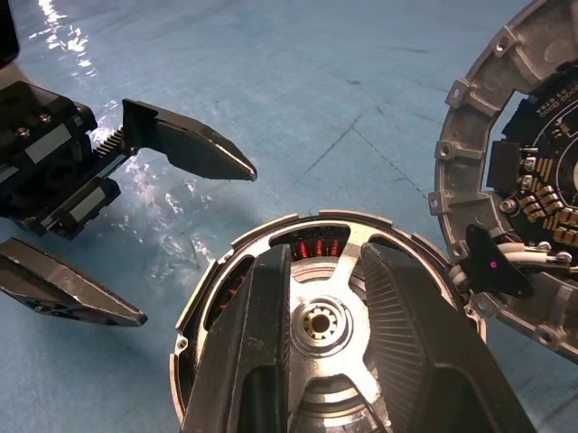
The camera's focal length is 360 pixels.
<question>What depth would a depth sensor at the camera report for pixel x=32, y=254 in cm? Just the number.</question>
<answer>11.9</answer>
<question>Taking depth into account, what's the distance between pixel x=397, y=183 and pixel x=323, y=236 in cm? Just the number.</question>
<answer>8.6</answer>
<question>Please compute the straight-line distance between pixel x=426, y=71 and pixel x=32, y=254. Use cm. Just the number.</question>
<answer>27.1</answer>
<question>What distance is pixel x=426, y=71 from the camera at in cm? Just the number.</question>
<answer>26.7</answer>
